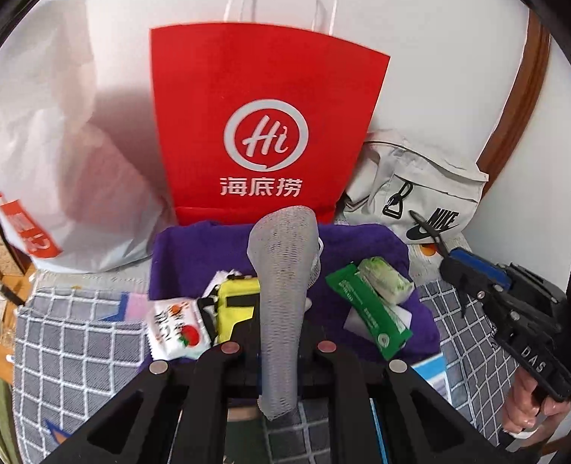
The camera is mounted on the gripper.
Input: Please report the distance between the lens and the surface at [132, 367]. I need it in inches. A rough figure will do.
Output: 7 inches from the camera.
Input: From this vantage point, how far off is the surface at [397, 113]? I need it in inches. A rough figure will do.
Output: Estimated at 14 inches.
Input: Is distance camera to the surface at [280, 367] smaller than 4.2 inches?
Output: Yes
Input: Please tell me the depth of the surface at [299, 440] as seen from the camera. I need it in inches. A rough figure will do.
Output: Roughly 7 inches from the viewpoint.
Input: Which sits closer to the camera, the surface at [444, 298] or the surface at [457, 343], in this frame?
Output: Going with the surface at [457, 343].
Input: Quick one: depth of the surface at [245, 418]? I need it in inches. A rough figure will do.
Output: Around 5 inches.
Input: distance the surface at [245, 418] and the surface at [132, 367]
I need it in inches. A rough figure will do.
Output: roughly 6 inches
